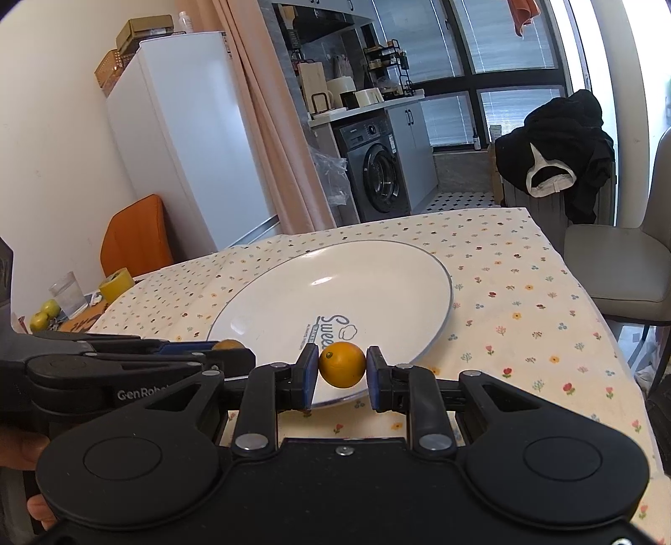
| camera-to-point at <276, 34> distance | 1130 millimetres |
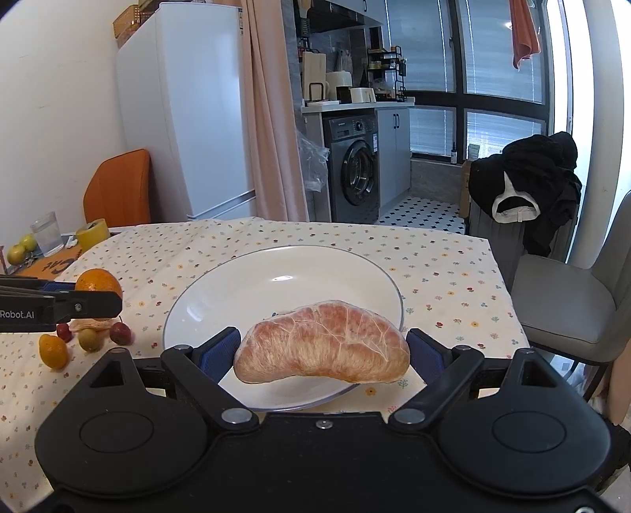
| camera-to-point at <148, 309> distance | 306 millimetres |
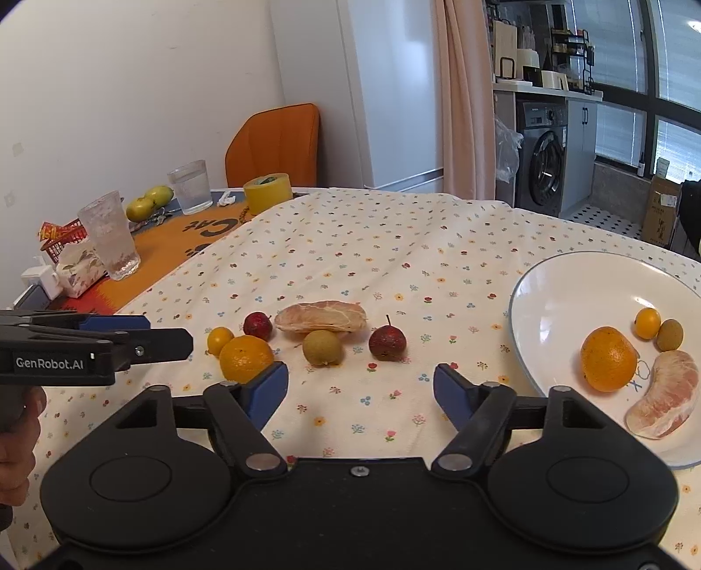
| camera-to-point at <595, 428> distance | 63 millimetres |
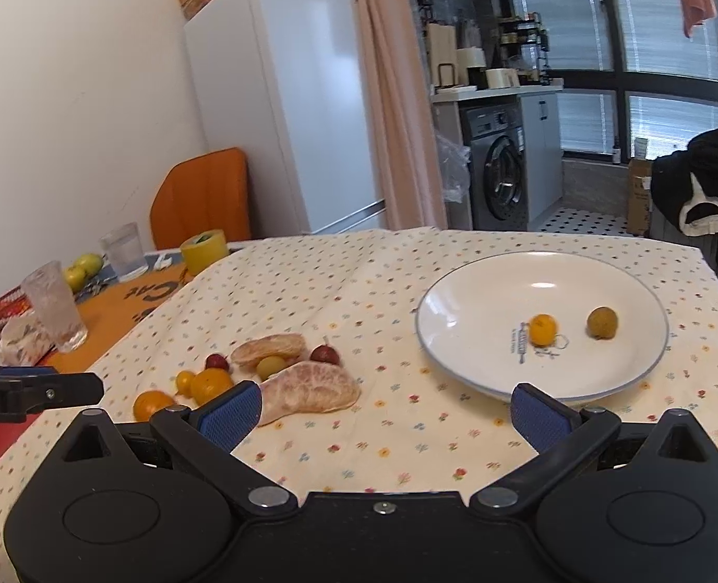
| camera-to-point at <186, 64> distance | 1193 millimetres |
